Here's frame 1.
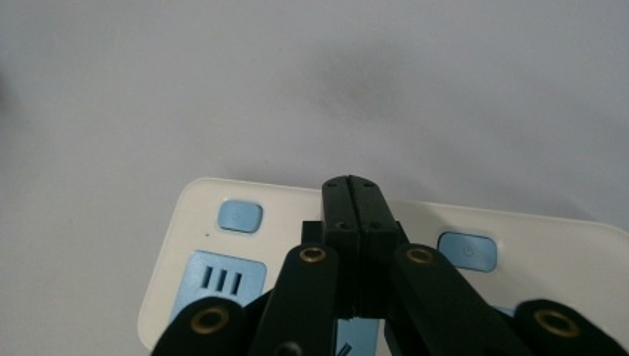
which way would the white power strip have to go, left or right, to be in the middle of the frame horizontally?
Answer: Left
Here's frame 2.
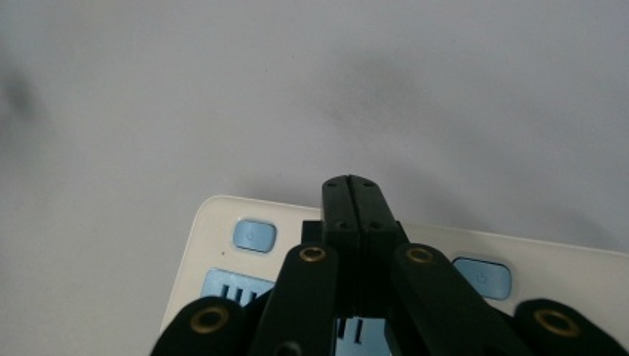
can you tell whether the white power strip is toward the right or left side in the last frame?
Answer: Right
